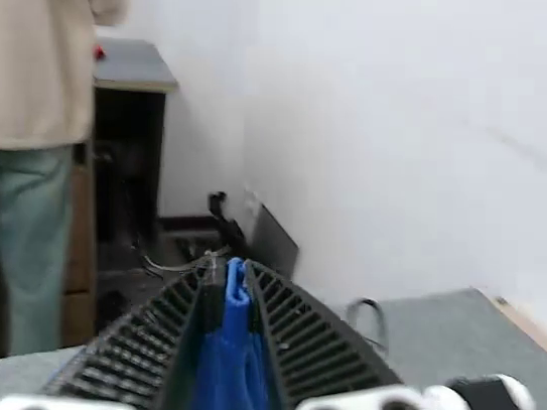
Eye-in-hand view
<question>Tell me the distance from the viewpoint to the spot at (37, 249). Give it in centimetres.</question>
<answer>102.0</answer>
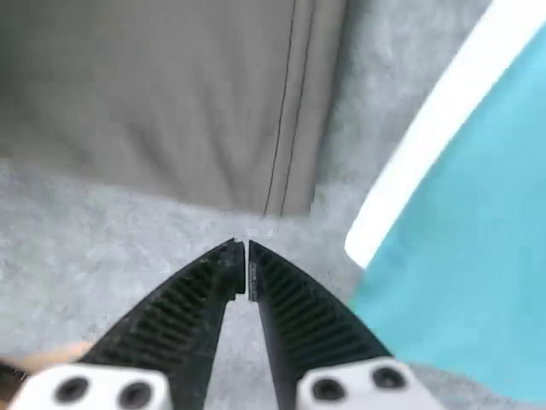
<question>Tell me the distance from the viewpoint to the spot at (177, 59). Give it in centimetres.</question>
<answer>16.2</answer>
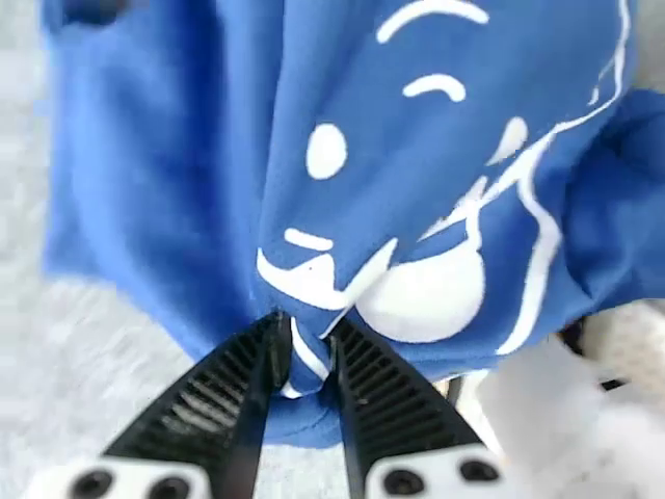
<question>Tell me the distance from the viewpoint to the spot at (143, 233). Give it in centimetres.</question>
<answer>14.8</answer>
